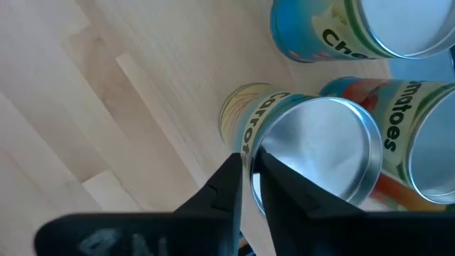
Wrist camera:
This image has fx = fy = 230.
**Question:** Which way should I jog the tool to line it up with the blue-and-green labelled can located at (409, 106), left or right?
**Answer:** right

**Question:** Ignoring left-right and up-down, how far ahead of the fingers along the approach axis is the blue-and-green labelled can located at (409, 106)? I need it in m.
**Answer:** 0.026 m

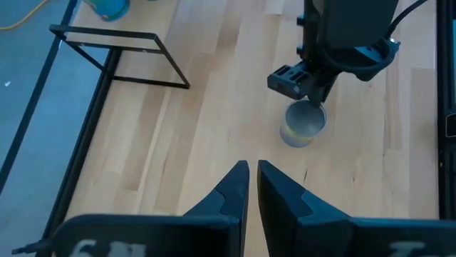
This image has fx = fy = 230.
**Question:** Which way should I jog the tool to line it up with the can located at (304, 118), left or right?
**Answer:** right

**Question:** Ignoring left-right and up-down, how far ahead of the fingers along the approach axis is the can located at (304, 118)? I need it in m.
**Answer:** 0.271 m

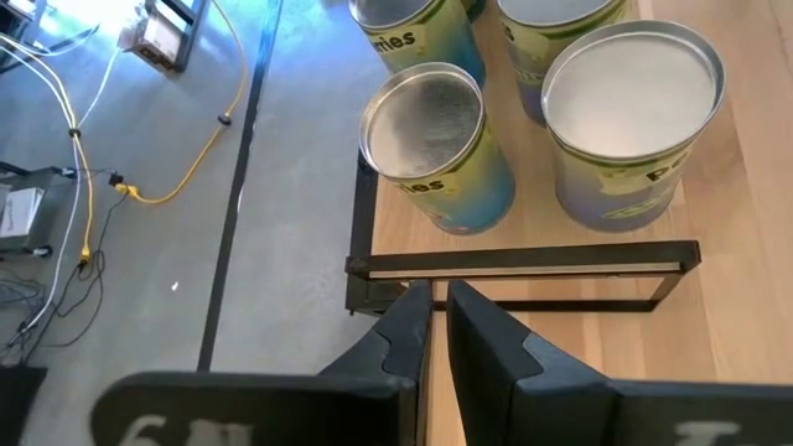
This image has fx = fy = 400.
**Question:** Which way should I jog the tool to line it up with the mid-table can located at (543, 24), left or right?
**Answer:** right

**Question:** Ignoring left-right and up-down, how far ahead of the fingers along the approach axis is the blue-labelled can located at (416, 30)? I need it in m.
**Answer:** 0.171 m

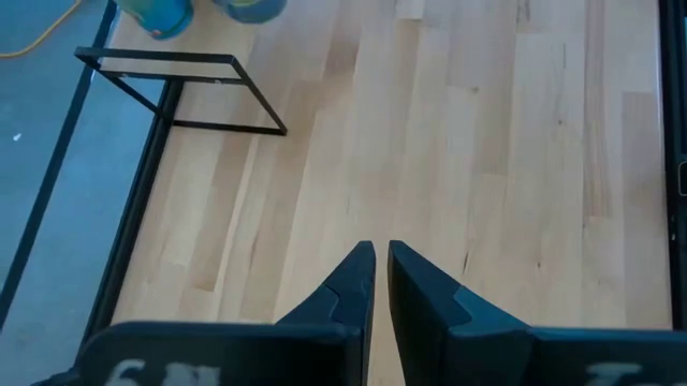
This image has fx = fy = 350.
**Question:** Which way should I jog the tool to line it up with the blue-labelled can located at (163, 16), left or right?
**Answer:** left

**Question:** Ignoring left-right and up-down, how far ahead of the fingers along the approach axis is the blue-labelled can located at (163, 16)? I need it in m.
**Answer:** 0.349 m

